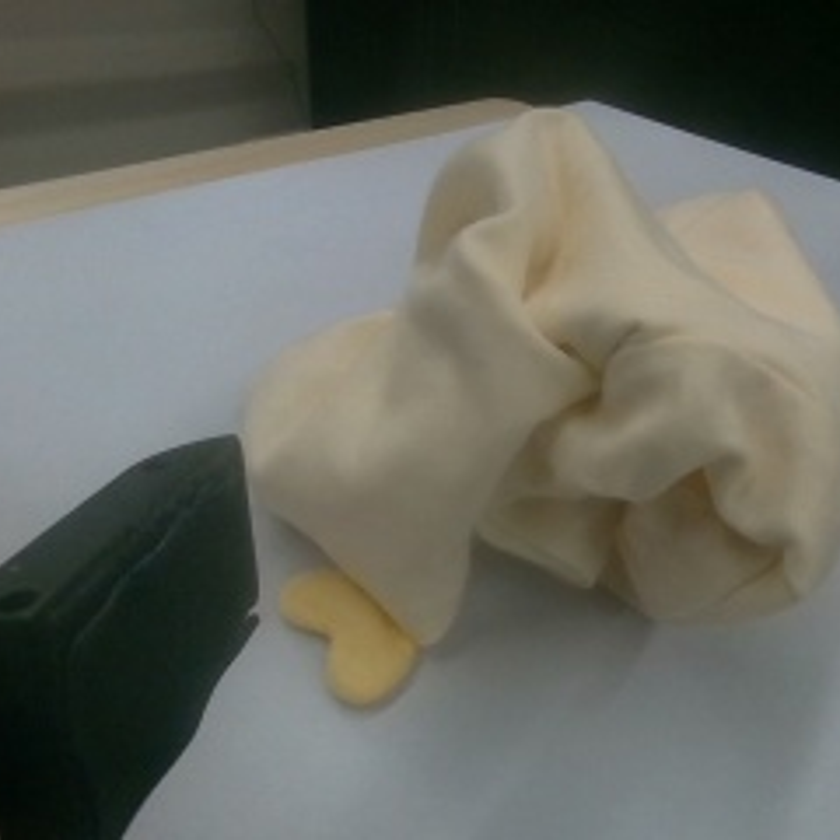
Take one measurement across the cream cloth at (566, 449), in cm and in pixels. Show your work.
True size ≈ 15.5 cm
Edges: (409, 630), (774, 210)
Size in pixels = √((774 - 409)² + (630 - 210)²) = 556 px
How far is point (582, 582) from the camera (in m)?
0.21
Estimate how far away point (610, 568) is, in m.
0.22
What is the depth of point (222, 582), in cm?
7.7
